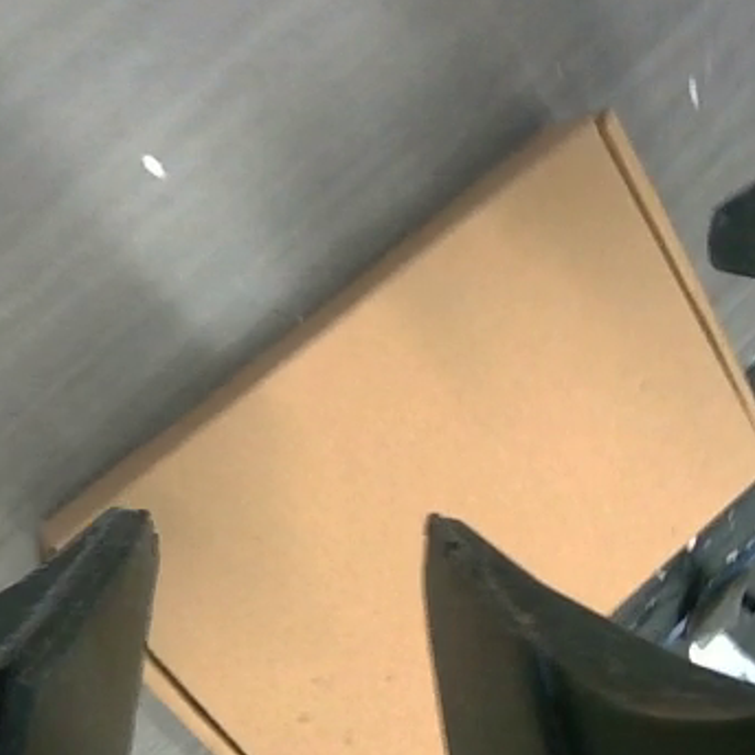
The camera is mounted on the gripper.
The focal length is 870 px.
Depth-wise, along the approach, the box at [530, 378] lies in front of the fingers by 9 cm.
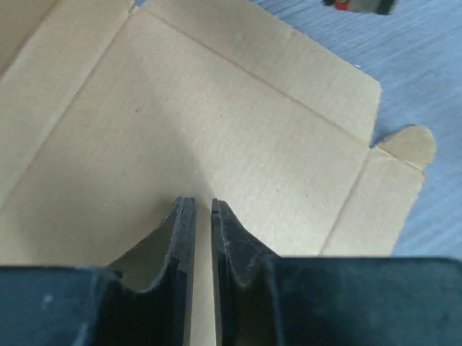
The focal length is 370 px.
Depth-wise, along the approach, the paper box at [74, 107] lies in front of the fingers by 4 cm.
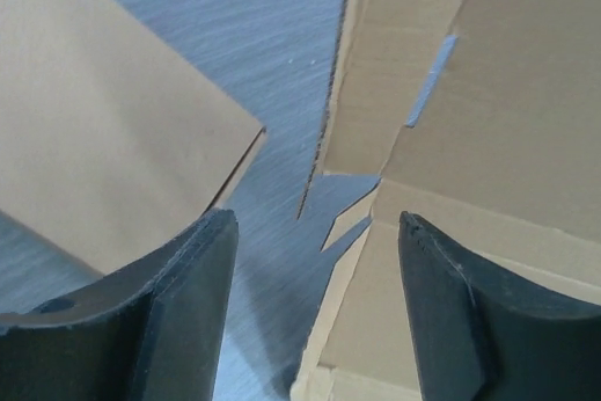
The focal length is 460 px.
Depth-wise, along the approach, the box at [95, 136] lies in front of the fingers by 9 cm.
